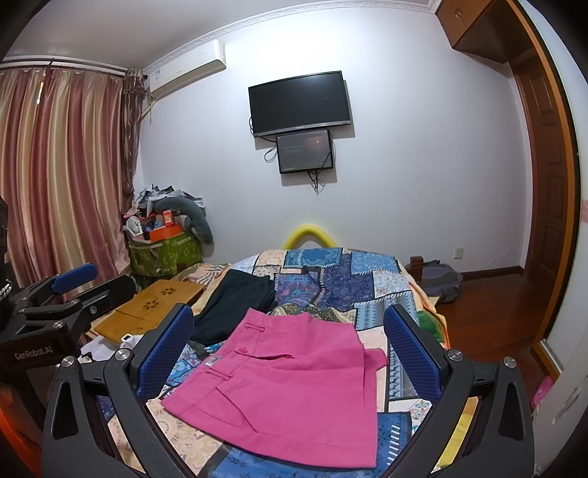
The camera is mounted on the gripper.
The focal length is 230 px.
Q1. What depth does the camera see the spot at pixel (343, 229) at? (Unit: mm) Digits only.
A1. 1676

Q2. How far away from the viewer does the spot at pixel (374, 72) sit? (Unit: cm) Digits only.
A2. 124.4

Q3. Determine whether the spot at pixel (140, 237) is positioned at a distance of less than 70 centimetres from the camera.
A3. nope

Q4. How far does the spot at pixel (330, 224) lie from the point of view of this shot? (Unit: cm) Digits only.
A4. 168.7

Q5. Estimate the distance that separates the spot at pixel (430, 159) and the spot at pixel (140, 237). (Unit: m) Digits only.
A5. 2.376

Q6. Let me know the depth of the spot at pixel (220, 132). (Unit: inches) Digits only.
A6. 66.0

